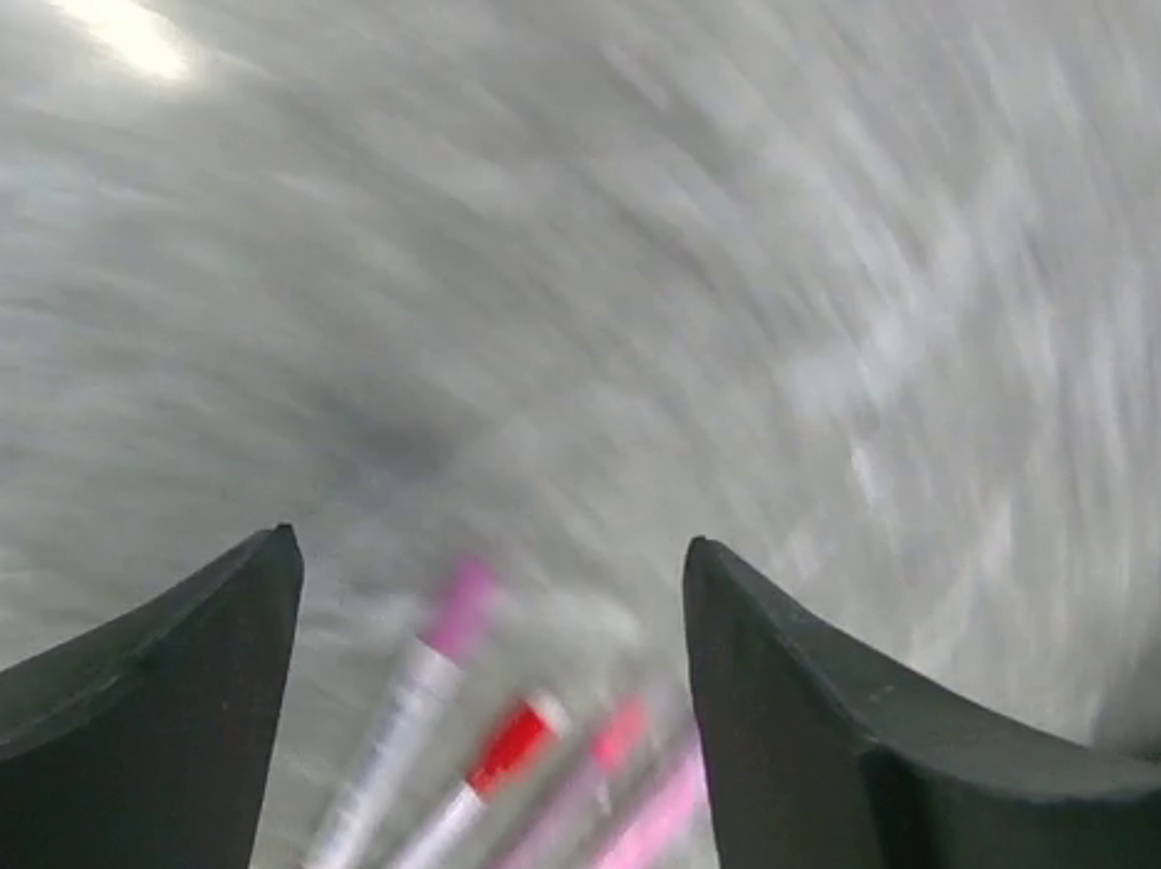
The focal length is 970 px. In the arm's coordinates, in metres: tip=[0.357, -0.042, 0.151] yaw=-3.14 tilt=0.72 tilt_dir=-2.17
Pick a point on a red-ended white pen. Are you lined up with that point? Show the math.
Red-ended white pen: at (538, 721)
Going straight down, the gripper lands at: (289, 367)
Error right in the image ≈ 0.079 m
Error up in the image ≈ -0.136 m
Image right, in the arm's axes = (cos(yaw), sin(yaw)) = (cos(-3.14), sin(-3.14)) = (-1.000, -0.002)
Image up, in the arm's axes = (-sin(yaw), cos(yaw)) = (0.002, -1.000)
Move = error right × image right + error up × image up = 0.079 × (-1.000, -0.002) + (-0.136) × (0.002, -1.000) = (-0.079, 0.136) m
Target = tip + move = (0.357, -0.042) + (-0.079, 0.136) = (0.278, 0.094) m
Length of the move = √((-0.079)² + 0.136²) = 0.157 m
Lined up (within 0.02 m)? 0.157 ≥ 0.02, so no
